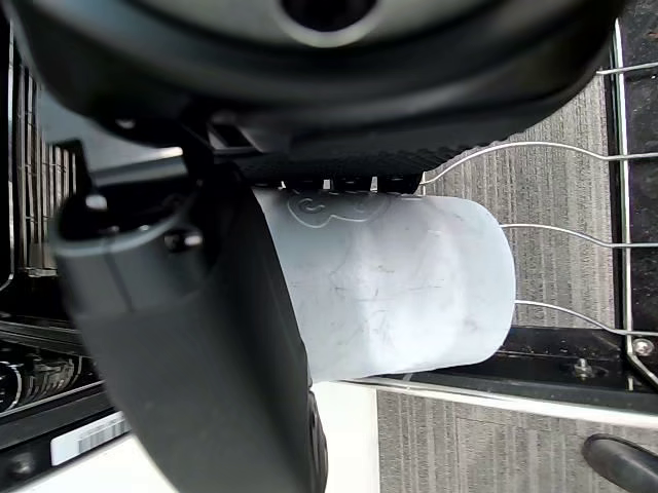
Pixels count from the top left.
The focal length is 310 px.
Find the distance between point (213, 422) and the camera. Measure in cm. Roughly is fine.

5 cm

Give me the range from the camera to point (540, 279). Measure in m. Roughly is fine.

0.57 m

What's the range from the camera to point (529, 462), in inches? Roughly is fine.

23 in

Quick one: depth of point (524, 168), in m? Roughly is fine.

0.58 m

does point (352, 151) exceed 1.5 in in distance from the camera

Yes

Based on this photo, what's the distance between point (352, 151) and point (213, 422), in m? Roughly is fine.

0.05 m

